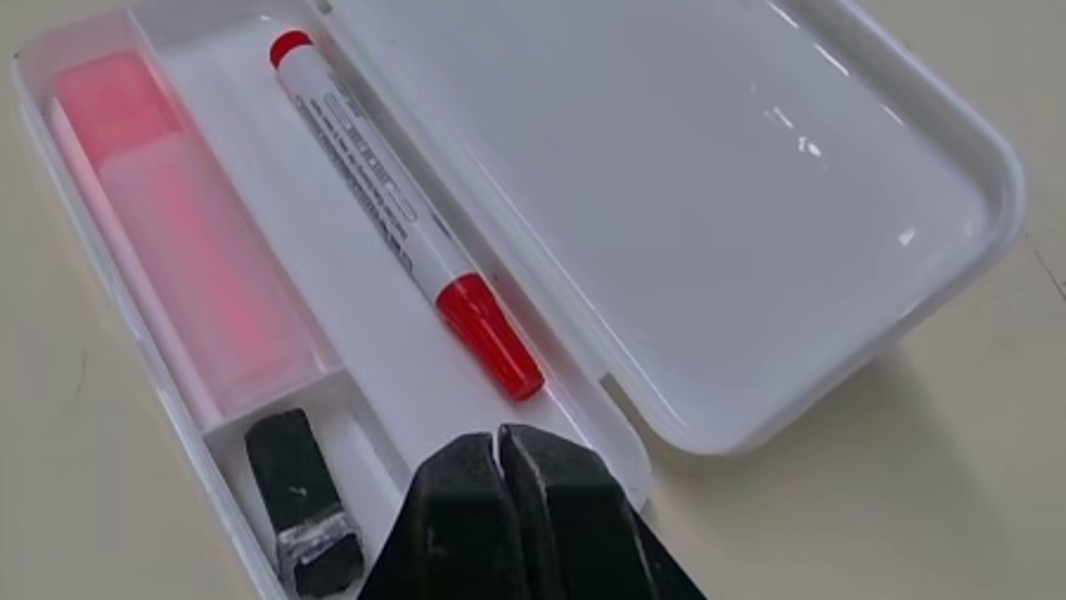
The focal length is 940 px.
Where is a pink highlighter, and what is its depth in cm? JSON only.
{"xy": [219, 304], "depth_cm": 22.1}
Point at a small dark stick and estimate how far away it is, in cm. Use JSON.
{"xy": [318, 553], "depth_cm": 18.9}
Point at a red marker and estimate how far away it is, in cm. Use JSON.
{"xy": [425, 245], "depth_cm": 23.2}
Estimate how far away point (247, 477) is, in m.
0.208
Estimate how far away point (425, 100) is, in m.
0.253
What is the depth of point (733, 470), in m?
0.219
